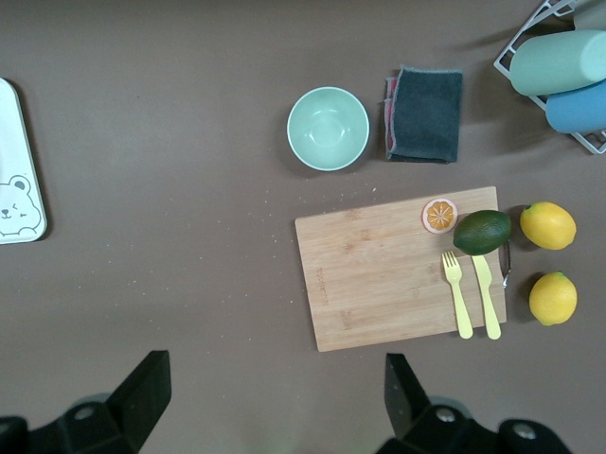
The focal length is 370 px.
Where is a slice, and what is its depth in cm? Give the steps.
Location: (440, 213)
Edges: (439, 198), (439, 233)
Span in pixels = 233 − 198 = 35 px
Actual span ≈ 5.7 cm
Depth = focal length × actual span / span in pixels = 370 × 5.7 / 35 = 60.3 cm
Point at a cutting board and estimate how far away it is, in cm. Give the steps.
Location: (375, 279)
Edges: (394, 202), (417, 336)
Span in pixels = √((417 − 394)² + (336 − 202)²) = 136 px
Actual span ≈ 23.5 cm
Depth = focal length × actual span / span in pixels = 370 × 23.5 / 136 = 63.9 cm
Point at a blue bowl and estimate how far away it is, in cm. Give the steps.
Location: (327, 128)
Edges: (328, 87), (328, 170)
Span in pixels = 170 − 87 = 83 px
Actual span ≈ 12.1 cm
Depth = focal length × actual span / span in pixels = 370 × 12.1 / 83 = 53.9 cm
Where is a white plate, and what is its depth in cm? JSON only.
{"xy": [22, 210], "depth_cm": 61.4}
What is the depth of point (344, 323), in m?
0.63
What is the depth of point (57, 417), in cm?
68.4
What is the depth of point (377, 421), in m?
0.68
